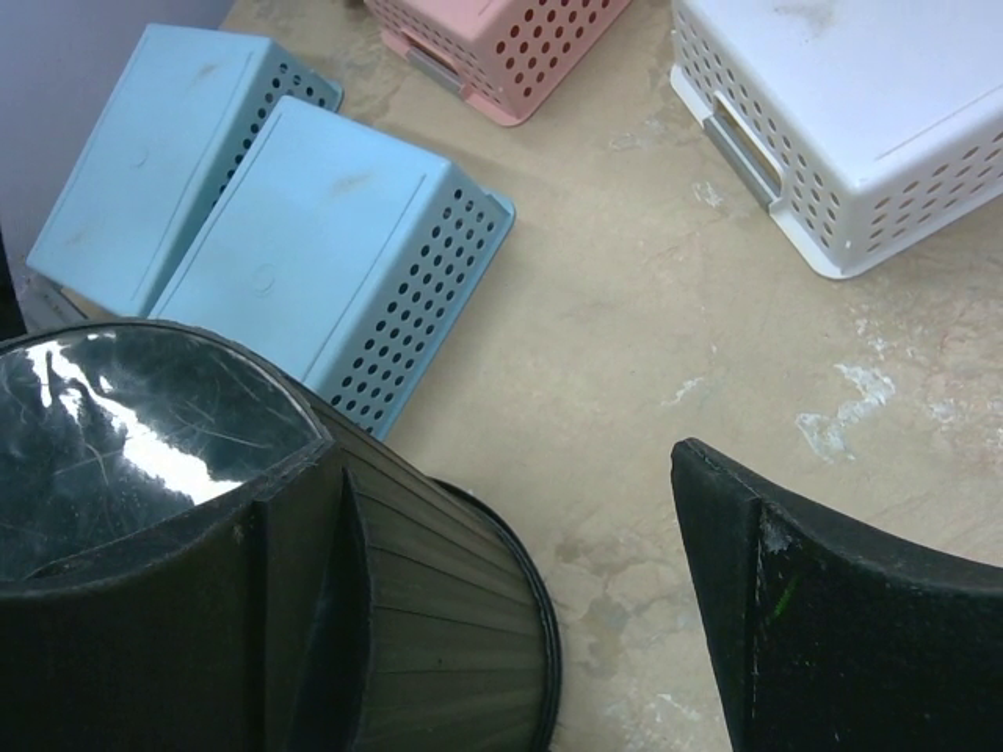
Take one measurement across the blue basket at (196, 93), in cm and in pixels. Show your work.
Actual size ≈ 26.2 cm
Edge pixels: (107, 308), (258, 38)
Size in the image = √((258 - 107)² + (308 - 38)²) = 309 px
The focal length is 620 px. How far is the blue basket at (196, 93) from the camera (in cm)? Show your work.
Depth = focal length × actual size / size in the image = 620 × 26.2 / 309 = 52.6 cm
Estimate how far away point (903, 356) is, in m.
0.34
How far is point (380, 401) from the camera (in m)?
0.45
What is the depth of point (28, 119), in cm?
62.8
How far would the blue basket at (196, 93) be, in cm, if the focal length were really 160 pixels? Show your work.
Depth = focal length × actual size / size in the image = 160 × 26.2 / 309 = 13.6 cm
